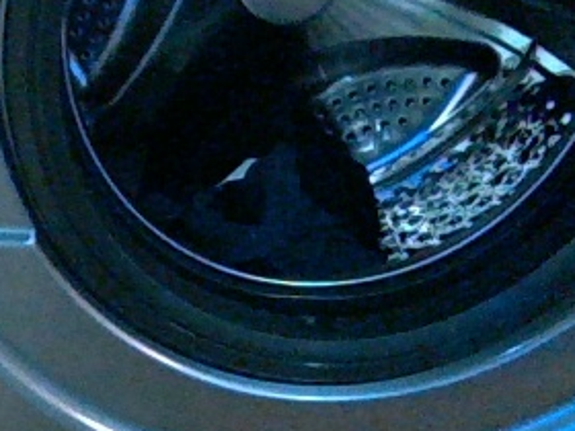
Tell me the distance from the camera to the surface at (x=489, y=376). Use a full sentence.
The depth of the surface at (x=489, y=376) is 0.511 metres.
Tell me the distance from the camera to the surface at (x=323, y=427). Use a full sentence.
The depth of the surface at (x=323, y=427) is 0.515 metres.
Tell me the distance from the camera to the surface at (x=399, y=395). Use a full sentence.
The depth of the surface at (x=399, y=395) is 0.513 metres.
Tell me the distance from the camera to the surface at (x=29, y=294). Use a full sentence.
The depth of the surface at (x=29, y=294) is 0.446 metres.
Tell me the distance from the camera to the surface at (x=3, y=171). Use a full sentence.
The depth of the surface at (x=3, y=171) is 0.417 metres.
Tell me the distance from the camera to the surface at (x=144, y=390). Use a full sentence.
The depth of the surface at (x=144, y=390) is 0.487 metres.
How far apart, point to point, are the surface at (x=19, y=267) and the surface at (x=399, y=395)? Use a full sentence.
The estimated distance from the surface at (x=399, y=395) to the surface at (x=19, y=267) is 0.243 metres.
